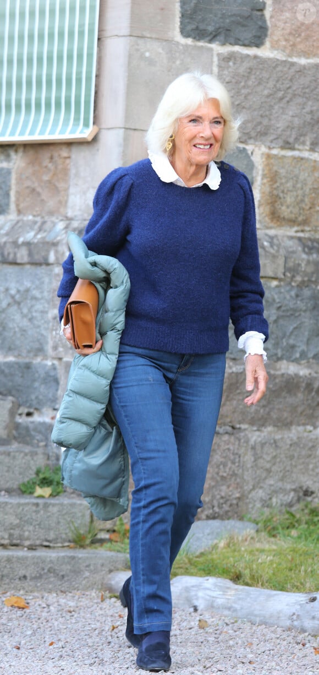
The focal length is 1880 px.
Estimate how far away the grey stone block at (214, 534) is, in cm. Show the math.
Edge pixels: (181, 549), (251, 522)
Physical span ≈ 36.6 cm
Apparent span = √((251 - 181)² + (549 - 522)²) = 75 px
Depth = focal length · physical span / apparent span = 1880 · 36.6 / 75 = 917.4 cm
